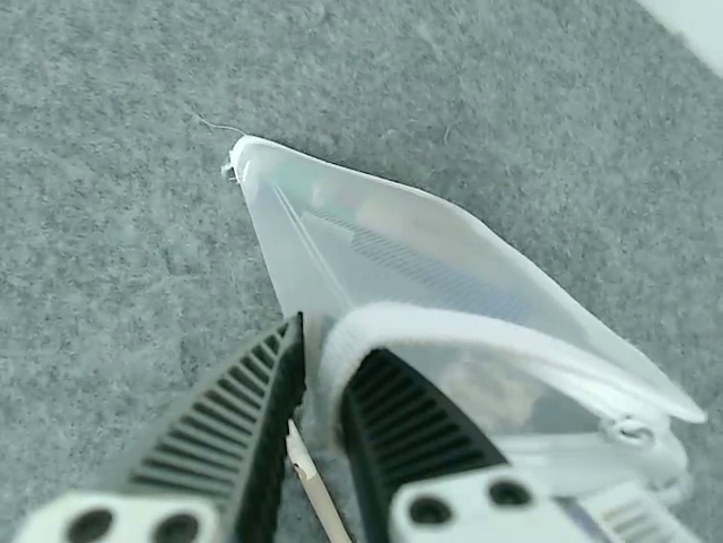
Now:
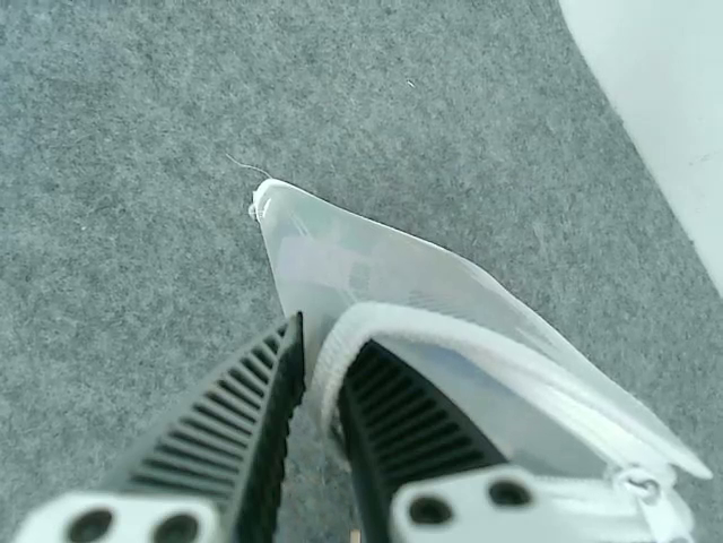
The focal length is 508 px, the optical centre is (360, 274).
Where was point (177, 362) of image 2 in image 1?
[84, 308]
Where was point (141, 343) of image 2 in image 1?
[38, 303]
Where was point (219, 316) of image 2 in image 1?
[108, 249]
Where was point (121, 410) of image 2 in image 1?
[47, 371]
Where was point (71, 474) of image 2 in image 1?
[26, 445]
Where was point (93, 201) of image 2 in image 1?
out of view
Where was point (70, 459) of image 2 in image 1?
[19, 432]
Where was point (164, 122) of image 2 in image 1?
out of view
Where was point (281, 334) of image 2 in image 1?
on the gripper
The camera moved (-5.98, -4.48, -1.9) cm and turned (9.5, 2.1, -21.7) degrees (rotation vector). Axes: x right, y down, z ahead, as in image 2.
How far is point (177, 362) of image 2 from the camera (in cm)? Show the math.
In image 1: (84, 308)
Lens distortion: small
With the camera's turn undone = (84, 308) rotated by (-9.5, -2.1, 21.7) degrees = (49, 281)
Disparity in x = 49 - 177 = -128 px
Pixels from centre = 49 - 360 = -311 px
Depth = (focal length * move right - pixels from centre * move ahead) / disparity = (508 * (-5.98) - (-311) * (-1.9)) / (-128) = (-3037.84 - 590.9) / (-128) = -3628.74 / (-128) = 28.3 cm
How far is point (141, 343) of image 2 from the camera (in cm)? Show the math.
In image 1: (38, 303)
Lens distortion: small
With the camera's turn undone = (38, 303) rotated by (-9.5, -2.1, 21.7) degrees = (7, 259)
Disparity in x = 7 - 141 = -134 px
Pixels from centre = 7 - 360 = -353 px
Depth = (focal length * move right - pixels from centre * move ahead) / disparity = (508 * (-5.98) - (-353) * (-1.9)) / (-134) = (-3037.84 - 670.7) / (-134) = -3708.54 / (-134) = 27.7 cm
